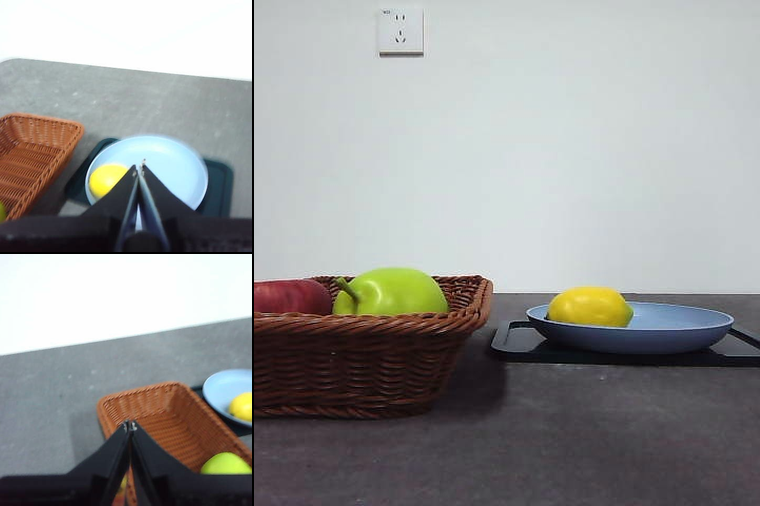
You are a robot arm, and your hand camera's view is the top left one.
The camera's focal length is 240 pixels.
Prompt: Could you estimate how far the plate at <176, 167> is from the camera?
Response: 42 cm

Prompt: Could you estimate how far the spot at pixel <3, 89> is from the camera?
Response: 77 cm

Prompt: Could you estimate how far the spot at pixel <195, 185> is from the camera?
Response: 39 cm

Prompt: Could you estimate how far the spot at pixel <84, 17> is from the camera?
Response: 78 cm

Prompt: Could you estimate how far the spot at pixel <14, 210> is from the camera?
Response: 33 cm

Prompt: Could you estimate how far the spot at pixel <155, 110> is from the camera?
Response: 60 cm

